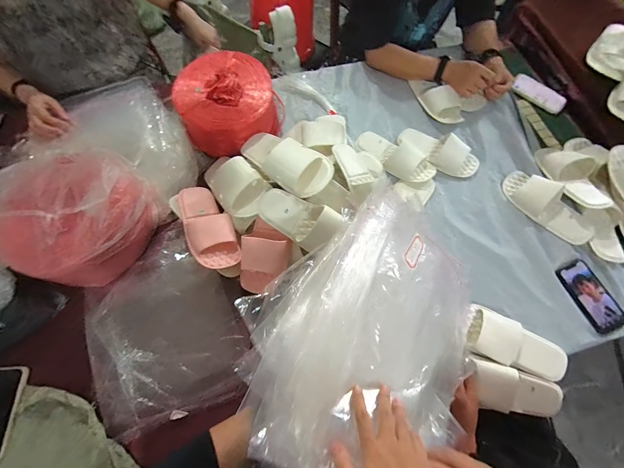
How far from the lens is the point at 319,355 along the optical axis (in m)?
0.360

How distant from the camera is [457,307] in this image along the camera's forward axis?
1.584 feet

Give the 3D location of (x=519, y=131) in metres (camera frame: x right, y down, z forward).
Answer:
(0.590, -0.292, 0.796)

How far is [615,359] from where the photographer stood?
1081 mm

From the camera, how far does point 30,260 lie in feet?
1.710

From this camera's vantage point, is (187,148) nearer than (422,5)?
Yes

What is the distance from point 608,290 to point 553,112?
1.728 feet

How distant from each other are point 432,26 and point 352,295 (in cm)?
98.2

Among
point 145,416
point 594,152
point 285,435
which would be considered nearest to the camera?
point 285,435

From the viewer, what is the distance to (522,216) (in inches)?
27.90

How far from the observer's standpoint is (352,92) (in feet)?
2.803

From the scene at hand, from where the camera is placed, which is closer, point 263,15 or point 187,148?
point 187,148

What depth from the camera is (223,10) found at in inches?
42.38

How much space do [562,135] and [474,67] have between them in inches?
13.74

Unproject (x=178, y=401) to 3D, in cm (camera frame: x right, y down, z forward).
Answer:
(-26.7, 33.5, 56.1)

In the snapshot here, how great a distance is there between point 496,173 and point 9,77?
4.415 feet

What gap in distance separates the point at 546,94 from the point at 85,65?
4.588 ft

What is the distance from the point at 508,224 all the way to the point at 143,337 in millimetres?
895

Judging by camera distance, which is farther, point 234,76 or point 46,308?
point 234,76

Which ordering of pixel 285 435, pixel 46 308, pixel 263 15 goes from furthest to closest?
pixel 263 15 > pixel 46 308 > pixel 285 435

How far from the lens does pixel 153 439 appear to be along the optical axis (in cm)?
53.0

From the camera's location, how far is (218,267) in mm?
589

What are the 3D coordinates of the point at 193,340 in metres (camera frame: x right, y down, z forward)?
(-0.258, 0.231, 0.611)
